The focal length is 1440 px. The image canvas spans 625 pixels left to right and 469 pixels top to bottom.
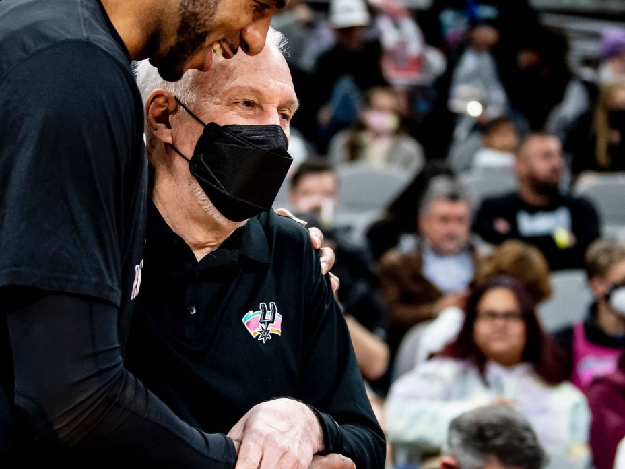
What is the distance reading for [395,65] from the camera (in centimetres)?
1018

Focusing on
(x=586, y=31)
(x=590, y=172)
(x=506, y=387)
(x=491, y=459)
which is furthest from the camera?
(x=586, y=31)

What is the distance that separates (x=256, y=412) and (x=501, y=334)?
11.8 ft

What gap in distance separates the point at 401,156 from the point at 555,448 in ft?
12.1

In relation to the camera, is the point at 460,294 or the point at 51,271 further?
the point at 460,294

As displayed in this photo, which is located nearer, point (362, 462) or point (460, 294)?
point (362, 462)

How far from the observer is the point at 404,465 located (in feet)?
17.2

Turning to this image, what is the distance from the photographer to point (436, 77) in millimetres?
10258

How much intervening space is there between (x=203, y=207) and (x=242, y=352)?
24 cm

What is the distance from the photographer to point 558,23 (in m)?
12.3

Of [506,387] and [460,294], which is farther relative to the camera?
[460,294]

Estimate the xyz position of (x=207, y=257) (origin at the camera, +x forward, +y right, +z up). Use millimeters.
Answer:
(2354, -172, -38)

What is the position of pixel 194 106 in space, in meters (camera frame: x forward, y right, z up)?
(2.31, -0.19, 0.20)

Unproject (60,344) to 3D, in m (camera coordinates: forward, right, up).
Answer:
(1.75, -0.31, -0.13)

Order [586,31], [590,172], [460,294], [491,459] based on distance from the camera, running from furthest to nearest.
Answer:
[586,31]
[590,172]
[460,294]
[491,459]

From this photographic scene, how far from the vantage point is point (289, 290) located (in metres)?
2.42

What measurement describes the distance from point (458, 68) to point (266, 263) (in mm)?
7547

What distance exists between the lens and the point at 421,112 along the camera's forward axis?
32.3 ft

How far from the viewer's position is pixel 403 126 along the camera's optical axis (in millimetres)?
9582

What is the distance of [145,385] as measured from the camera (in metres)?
1.98

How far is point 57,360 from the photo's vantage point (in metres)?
1.75

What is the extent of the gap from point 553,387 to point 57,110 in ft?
13.6

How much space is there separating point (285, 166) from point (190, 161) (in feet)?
0.53
